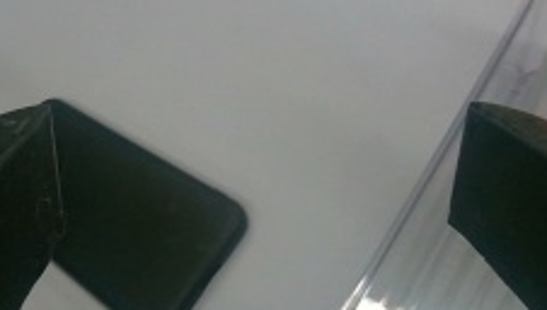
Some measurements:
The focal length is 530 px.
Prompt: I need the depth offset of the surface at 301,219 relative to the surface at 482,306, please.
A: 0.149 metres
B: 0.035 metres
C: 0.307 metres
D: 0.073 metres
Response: B

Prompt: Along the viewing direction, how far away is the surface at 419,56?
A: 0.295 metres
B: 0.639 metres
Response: A

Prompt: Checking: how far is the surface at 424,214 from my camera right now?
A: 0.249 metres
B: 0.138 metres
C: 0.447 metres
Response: A

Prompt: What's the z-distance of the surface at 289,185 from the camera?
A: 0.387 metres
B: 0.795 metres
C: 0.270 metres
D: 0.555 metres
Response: C

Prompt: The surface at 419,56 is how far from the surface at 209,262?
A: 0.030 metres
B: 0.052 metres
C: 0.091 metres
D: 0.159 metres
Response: D

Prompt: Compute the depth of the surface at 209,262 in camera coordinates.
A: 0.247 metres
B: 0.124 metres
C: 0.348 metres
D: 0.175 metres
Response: A

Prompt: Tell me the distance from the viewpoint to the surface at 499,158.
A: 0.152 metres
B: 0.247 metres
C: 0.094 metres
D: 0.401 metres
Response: C

